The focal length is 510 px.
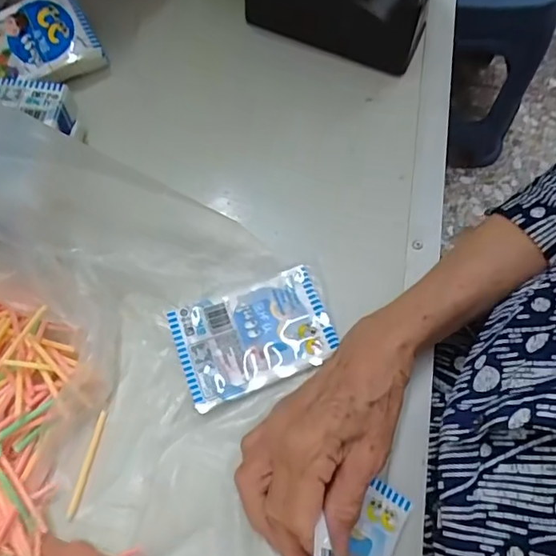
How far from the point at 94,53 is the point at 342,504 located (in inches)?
15.17

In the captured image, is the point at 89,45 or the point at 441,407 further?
the point at 89,45

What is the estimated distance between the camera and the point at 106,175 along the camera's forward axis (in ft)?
1.145

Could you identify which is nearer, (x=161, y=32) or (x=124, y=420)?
(x=124, y=420)

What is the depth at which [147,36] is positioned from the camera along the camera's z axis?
19.19 inches

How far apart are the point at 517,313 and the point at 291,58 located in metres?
0.297

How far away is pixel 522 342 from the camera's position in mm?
294

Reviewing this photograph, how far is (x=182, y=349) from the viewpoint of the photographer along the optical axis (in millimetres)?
352

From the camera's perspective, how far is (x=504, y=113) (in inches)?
42.47

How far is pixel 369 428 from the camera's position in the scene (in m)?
0.291

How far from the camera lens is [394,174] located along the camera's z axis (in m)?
0.543

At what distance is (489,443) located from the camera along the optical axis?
28.2 centimetres

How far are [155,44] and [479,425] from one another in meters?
0.438

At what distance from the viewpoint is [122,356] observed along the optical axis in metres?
0.356

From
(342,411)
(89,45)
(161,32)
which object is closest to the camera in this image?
(342,411)

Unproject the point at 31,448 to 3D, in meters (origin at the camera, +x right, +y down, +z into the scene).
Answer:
(-0.156, 0.107, 0.328)

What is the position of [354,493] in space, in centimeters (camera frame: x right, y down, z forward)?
(4.3, 11.9, 29.1)

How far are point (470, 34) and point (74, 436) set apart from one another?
854mm

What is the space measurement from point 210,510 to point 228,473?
0.082ft

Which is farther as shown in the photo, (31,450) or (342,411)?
(31,450)

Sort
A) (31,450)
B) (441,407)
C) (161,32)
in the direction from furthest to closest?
(161,32), (441,407), (31,450)

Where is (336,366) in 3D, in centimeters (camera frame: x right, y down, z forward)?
(3.5, 5.4, 31.4)

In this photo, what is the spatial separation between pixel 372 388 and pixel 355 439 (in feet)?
0.098
